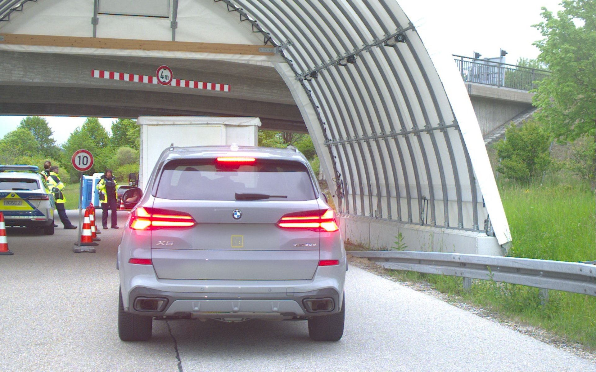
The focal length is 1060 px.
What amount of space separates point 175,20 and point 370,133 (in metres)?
5.93

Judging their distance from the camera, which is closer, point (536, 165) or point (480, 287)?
point (480, 287)

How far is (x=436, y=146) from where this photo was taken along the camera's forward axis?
64.3ft

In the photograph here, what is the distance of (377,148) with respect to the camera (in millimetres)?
23317

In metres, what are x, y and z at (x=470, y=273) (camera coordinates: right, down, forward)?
(2.24, 1.17, 13.67)

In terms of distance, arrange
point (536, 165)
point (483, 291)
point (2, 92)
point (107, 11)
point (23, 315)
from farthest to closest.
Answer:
point (2, 92) > point (536, 165) > point (107, 11) > point (483, 291) > point (23, 315)

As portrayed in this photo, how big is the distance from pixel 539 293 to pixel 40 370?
6141 millimetres

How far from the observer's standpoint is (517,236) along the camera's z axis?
1701cm

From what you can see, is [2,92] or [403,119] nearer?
[403,119]

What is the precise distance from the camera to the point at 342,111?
25267 millimetres

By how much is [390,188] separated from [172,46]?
6.68 metres

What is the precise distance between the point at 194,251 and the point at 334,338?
1524mm

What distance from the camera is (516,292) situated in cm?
1201

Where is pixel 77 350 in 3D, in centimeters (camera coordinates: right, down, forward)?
(-185, 141, 897)

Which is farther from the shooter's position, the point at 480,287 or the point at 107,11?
the point at 107,11

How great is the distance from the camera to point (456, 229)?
62.2ft

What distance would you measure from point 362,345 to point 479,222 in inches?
378

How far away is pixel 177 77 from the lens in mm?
39444

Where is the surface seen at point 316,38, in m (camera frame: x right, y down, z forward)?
(0.46, -3.19, 23.66)

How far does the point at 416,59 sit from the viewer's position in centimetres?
1882

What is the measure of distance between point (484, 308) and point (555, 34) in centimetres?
1675

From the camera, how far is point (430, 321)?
1116cm

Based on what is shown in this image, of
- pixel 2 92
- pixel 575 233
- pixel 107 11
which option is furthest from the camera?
pixel 2 92
